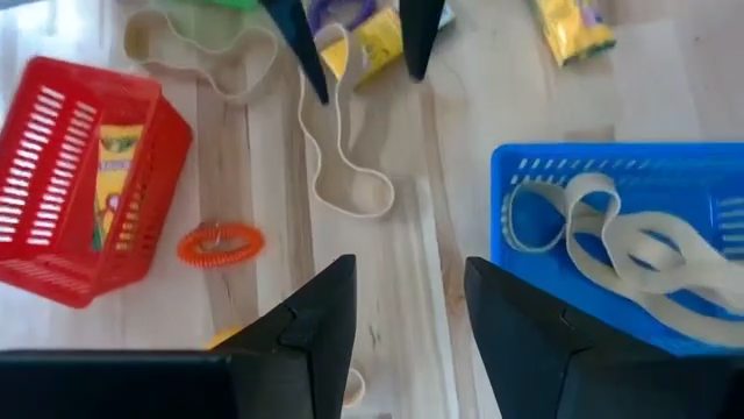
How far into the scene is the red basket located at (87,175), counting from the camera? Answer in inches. ~12.1 inches
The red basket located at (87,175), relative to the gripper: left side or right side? Left
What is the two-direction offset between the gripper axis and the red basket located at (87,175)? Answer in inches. 9.7 inches left / 0.8 inches down
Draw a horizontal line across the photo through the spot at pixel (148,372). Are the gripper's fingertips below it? No
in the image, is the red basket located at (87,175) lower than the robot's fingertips No
